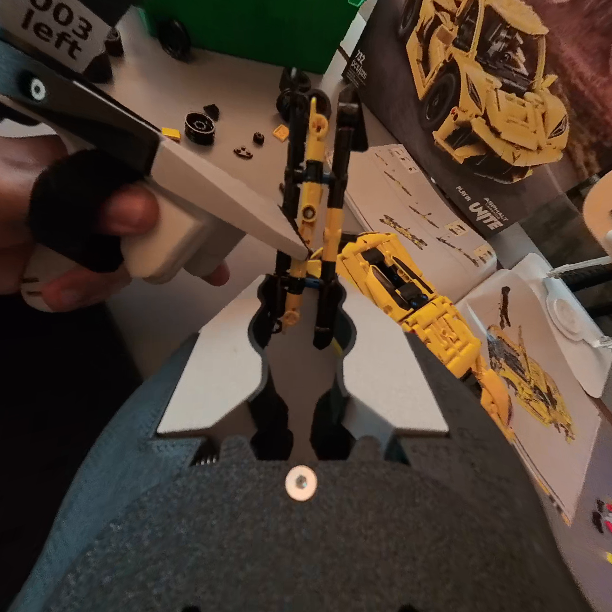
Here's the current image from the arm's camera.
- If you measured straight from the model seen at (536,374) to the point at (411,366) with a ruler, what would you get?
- 39.7 cm
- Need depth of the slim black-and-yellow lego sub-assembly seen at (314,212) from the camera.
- 11.0 cm
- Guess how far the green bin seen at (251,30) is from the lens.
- 33.6 cm
